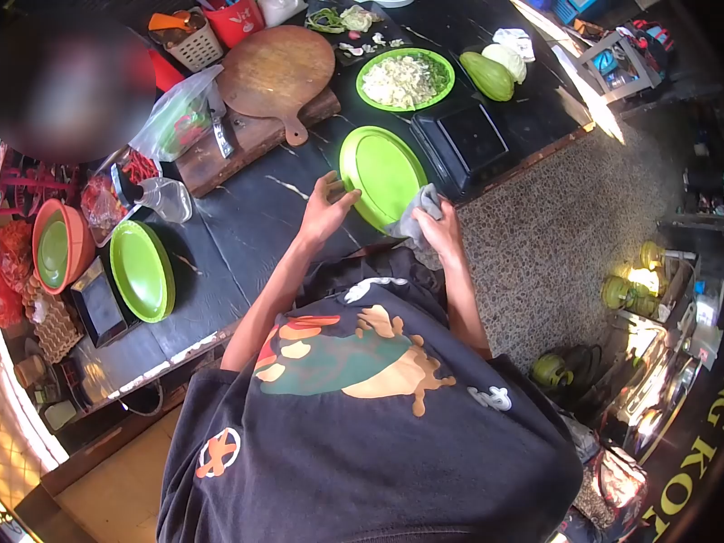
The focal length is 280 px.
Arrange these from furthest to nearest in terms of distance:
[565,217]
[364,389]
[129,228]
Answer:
1. [565,217]
2. [129,228]
3. [364,389]

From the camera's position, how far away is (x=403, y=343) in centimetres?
28.2

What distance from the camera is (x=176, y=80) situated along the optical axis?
42.3 cm

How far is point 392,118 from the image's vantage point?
0.539m

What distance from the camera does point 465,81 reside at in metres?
0.532

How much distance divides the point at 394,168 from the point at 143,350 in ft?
2.479

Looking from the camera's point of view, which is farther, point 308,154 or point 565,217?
point 565,217

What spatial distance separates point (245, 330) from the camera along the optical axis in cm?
37.5

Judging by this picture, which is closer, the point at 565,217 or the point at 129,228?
the point at 129,228

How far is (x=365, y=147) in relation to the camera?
1.670 ft

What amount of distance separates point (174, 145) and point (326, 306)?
464mm

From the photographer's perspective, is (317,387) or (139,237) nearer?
(317,387)

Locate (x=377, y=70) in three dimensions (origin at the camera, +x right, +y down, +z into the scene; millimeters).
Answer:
(44, -439, 493)

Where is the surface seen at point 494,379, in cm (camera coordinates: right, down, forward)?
(13.6, 10.8, 24.3)

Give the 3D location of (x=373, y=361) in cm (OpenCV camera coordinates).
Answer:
(1.2, 8.5, 25.5)

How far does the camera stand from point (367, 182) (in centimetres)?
52.3

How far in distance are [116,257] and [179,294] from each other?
0.191m

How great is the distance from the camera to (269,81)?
456 millimetres

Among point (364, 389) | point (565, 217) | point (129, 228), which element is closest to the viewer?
point (364, 389)

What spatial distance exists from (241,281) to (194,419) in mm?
334

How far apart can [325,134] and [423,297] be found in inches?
15.53

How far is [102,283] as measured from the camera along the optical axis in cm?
44.8

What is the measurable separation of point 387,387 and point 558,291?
5.994 ft
